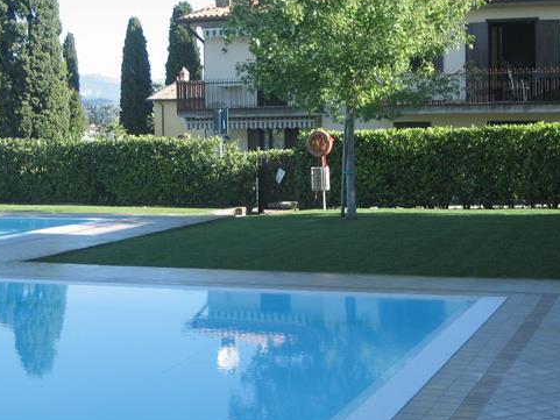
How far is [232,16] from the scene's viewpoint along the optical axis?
19.4m

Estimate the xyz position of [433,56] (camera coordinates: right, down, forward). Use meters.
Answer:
(3.56, -3.56, 21.20)

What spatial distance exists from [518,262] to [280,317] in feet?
14.4

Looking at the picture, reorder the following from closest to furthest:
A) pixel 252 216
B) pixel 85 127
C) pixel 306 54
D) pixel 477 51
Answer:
1. pixel 306 54
2. pixel 252 216
3. pixel 477 51
4. pixel 85 127

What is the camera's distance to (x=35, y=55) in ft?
133

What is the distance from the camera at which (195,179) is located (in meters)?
29.8

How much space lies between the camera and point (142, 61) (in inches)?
2336

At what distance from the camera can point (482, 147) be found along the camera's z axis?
81.3ft

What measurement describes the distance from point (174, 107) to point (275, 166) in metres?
24.2

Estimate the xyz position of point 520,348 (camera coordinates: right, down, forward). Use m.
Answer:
(2.43, 1.40, 9.26)

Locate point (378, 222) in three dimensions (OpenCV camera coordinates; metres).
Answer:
(2.07, 0.27, 19.20)

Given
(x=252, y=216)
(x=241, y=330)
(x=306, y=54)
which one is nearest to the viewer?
(x=241, y=330)

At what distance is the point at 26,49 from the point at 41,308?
29.4 meters

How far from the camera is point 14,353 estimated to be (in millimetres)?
11022

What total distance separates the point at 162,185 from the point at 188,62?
3073 centimetres

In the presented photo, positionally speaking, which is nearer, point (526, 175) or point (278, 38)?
point (278, 38)

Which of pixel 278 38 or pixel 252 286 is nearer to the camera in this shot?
pixel 252 286

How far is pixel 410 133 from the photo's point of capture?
1011 inches

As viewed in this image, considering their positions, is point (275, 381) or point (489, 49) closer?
point (275, 381)

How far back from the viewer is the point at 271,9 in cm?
1875

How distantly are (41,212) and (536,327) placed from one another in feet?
66.5

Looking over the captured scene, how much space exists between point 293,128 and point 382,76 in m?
16.6

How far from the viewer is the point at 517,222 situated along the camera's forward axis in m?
18.2
